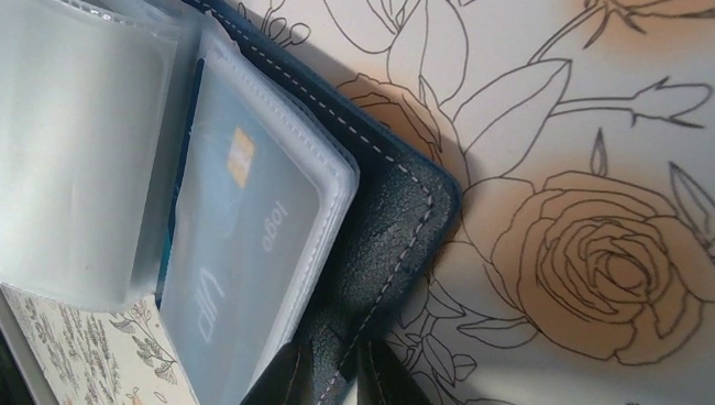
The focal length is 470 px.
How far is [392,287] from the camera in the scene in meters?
0.088

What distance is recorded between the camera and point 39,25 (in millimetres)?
100

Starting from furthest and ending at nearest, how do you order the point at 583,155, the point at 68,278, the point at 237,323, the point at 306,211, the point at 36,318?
the point at 36,318 > the point at 68,278 > the point at 237,323 > the point at 306,211 > the point at 583,155

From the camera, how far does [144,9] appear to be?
0.340ft

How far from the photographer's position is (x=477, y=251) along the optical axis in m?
0.077

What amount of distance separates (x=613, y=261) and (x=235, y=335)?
0.083 meters

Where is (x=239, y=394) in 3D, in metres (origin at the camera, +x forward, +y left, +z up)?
(0.116, 0.030, -0.048)

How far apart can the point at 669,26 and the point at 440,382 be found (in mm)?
65

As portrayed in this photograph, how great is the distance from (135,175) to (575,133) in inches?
4.07

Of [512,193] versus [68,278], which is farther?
[68,278]

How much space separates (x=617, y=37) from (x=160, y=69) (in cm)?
9.1

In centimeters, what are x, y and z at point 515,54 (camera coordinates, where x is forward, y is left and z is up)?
(6.7, -2.2, 2.1)

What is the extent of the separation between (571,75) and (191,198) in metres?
0.089

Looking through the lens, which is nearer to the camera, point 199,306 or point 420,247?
point 420,247

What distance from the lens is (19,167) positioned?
11.6cm

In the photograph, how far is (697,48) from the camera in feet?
0.178

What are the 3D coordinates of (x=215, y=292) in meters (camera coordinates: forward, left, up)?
(0.116, 0.036, -0.022)

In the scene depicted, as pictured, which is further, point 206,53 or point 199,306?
point 199,306

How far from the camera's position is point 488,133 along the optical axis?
2.84 inches

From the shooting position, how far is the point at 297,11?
0.309 feet

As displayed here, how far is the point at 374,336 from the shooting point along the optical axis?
0.095 meters

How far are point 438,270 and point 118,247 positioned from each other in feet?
0.313

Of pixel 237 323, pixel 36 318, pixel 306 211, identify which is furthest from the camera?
pixel 36 318
